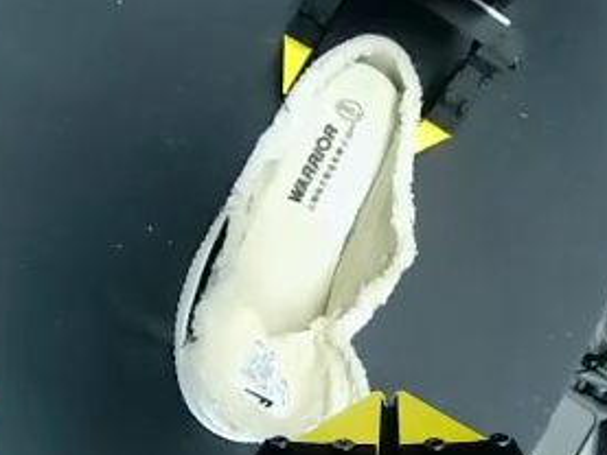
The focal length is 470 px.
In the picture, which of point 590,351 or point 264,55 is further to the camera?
point 590,351

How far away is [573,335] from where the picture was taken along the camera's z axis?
330 millimetres

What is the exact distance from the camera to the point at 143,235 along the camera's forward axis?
0.300m

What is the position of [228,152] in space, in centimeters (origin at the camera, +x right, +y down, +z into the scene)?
(-4.9, -4.9, 29.8)

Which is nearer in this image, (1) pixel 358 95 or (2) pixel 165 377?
(1) pixel 358 95

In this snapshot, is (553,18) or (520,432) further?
(520,432)

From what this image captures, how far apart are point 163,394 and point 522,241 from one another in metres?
0.290

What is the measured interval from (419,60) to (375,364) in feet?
0.716

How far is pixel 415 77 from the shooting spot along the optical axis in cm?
26.1

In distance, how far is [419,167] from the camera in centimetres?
30.6

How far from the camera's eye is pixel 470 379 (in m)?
0.327

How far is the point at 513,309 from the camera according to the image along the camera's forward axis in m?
0.323

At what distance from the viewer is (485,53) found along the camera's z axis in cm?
23.8

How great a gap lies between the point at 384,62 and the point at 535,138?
13.6 cm

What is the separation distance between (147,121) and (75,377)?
19.4 centimetres

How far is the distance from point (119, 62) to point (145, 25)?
3.1cm

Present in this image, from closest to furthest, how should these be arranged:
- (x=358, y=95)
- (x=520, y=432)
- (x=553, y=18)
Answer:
(x=358, y=95), (x=553, y=18), (x=520, y=432)

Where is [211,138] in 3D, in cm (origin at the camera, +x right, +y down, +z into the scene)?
(-6.1, -5.7, 29.6)

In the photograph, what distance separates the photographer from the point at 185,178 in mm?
298

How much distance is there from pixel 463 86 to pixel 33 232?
1.008 ft

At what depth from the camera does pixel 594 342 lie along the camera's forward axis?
1.024 metres

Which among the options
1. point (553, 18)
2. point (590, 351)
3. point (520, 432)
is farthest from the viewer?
point (590, 351)

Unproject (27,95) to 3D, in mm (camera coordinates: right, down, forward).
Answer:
(-206, -93, 285)
